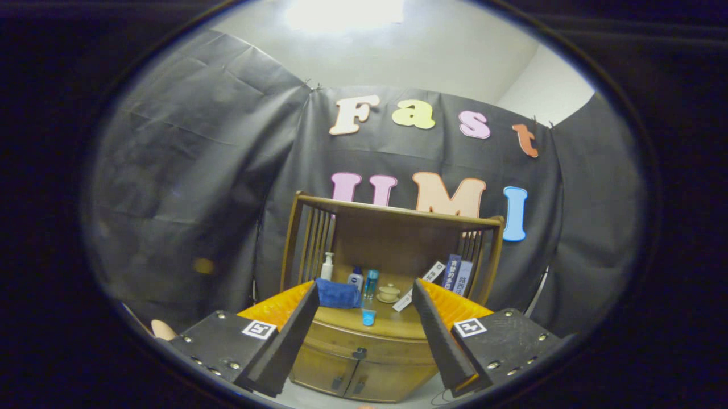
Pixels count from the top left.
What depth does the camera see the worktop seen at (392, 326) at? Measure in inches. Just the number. 17.4
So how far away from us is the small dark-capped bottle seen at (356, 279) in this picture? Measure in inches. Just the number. 27.0
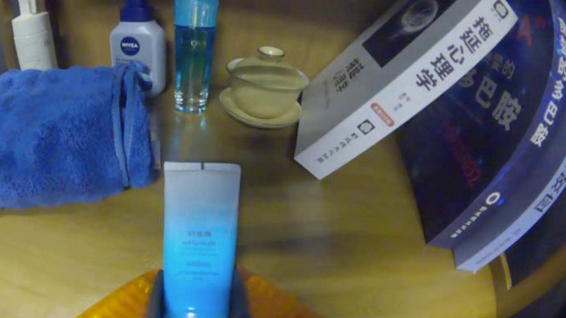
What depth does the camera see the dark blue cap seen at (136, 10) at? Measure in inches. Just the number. 8.3
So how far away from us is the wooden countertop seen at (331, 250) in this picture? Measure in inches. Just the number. 7.3
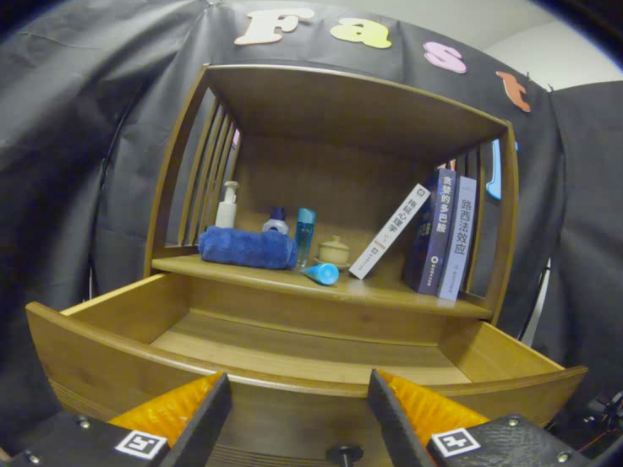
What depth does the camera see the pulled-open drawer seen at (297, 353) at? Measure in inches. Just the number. 14.5
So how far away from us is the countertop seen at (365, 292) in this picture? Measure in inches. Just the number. 15.3
